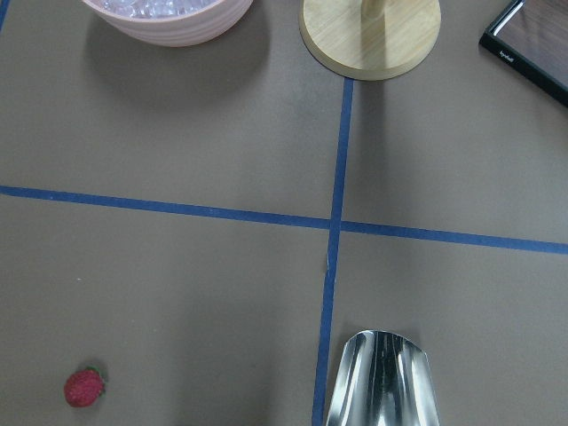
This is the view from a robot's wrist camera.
1. Looking at this photo, what's the depth of the scoop located at x=382, y=381?
0.364 meters
2. Tell me the distance from the viewpoint to point x=116, y=300.
0.397 meters
3. Work out how far point x=209, y=179 is from the camera's viewpoint.
0.421 meters
4. Taking depth into account, what's the distance between point x=393, y=365 and the scoop located at x=382, y=381?
0.018 meters
5. For this image, determine the depth of point x=437, y=289.
0.391 meters
6. Depth estimate for point x=162, y=206, please.
0.416 meters
